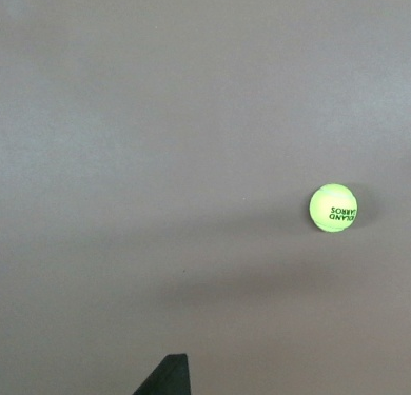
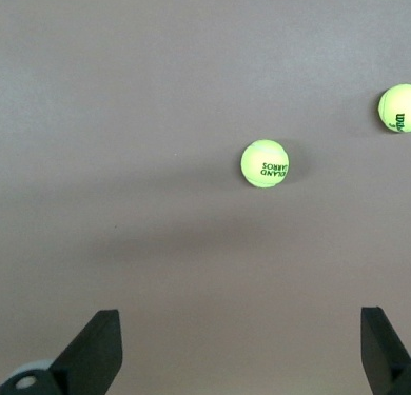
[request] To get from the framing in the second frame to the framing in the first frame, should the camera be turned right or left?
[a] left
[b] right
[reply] a
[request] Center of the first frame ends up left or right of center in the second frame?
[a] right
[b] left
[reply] b
